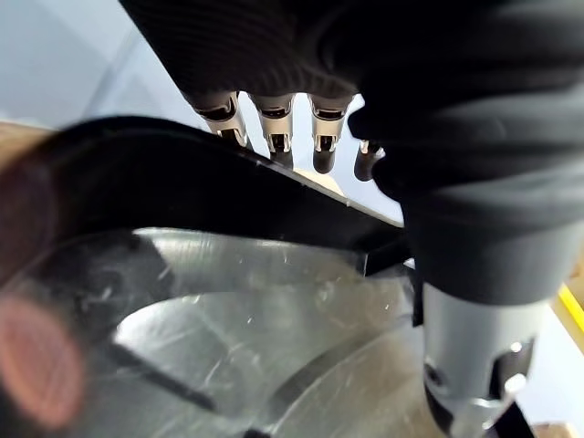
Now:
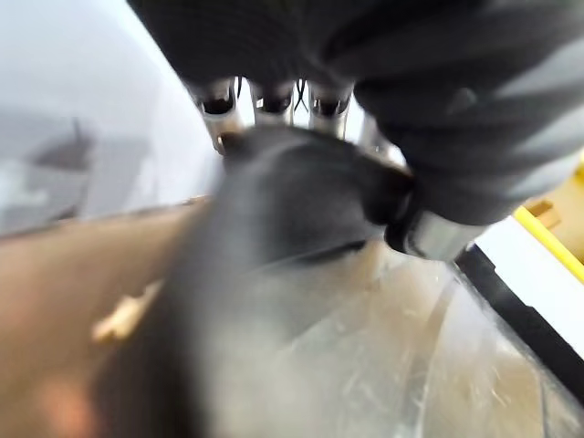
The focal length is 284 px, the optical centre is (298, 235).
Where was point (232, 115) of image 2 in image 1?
on the gripper
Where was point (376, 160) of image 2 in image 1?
moved
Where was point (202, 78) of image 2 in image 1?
on the gripper
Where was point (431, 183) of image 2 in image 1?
on the gripper
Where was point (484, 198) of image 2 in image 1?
on the gripper
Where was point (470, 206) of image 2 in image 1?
on the gripper
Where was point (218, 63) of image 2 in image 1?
on the gripper
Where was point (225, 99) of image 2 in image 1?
on the gripper
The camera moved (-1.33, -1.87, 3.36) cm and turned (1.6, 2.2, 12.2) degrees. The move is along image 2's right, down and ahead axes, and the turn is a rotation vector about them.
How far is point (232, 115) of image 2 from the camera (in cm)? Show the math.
In image 1: it moves with the camera, so can't triangulate
Depth by eye ≈ 11.1 cm
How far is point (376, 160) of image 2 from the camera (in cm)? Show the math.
In image 1: it moved, so can't triangulate
Depth by eye ≈ 10.2 cm
